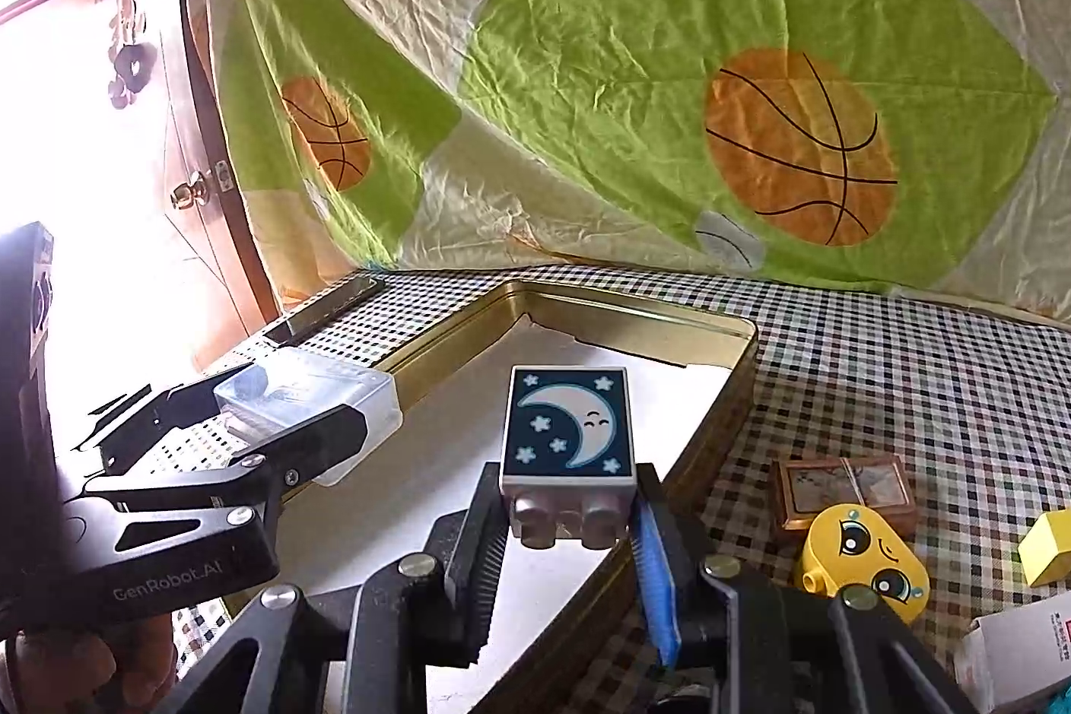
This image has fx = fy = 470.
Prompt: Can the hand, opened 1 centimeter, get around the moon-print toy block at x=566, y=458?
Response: Nope.

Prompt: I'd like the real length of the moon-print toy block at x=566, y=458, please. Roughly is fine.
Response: 4 centimeters.

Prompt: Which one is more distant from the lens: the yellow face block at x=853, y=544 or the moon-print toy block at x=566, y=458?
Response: The yellow face block.

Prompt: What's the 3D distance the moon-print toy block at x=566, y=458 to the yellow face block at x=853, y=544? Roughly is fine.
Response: 13 centimeters.

